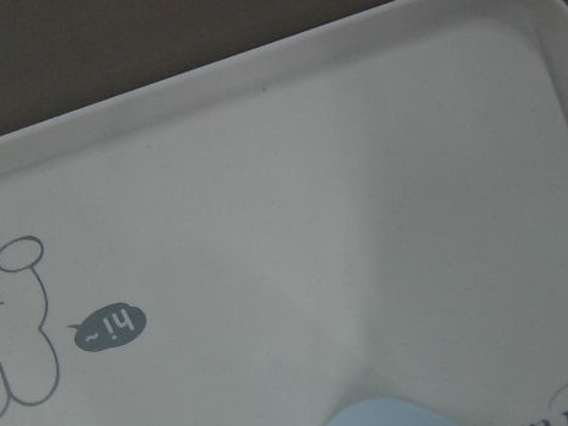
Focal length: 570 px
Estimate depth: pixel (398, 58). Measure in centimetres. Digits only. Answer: 22.8
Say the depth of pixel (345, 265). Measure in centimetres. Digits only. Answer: 22.3
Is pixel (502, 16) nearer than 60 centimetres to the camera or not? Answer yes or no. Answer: Yes
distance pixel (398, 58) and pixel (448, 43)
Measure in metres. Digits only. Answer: 0.021
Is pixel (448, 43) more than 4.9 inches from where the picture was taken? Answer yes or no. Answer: Yes
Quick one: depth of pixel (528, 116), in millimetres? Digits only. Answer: 228
